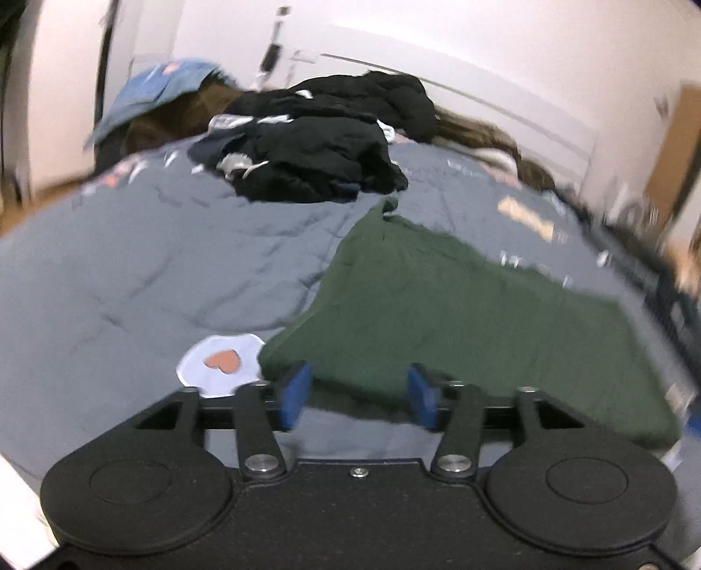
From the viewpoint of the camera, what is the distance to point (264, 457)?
62 millimetres

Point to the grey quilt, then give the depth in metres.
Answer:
(132,263), 0.285 metres

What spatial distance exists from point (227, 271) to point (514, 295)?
34.9cm

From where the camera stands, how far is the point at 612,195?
5.510 ft

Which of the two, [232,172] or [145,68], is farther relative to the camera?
[145,68]

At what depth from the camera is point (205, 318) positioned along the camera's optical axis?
0.261 meters

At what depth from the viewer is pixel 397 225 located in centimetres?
46.7

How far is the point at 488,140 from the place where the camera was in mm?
1392

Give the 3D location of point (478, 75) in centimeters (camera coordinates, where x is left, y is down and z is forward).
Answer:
(-64.9, -117.9, 144.7)

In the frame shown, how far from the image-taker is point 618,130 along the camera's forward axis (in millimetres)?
1440

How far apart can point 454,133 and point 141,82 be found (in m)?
1.297

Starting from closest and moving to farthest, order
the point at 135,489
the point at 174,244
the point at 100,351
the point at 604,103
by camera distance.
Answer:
the point at 135,489
the point at 100,351
the point at 174,244
the point at 604,103

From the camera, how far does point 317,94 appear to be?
1.308 m

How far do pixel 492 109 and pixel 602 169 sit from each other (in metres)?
0.871

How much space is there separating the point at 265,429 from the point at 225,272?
27.1 centimetres

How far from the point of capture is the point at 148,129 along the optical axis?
71.8 cm

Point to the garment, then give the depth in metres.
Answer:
(460,307), 0.359 metres

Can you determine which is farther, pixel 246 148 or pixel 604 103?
pixel 604 103

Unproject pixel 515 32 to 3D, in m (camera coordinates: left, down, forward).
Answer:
(-0.887, -1.465, 1.280)

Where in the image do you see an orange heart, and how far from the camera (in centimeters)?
(221, 362), 22.9 centimeters
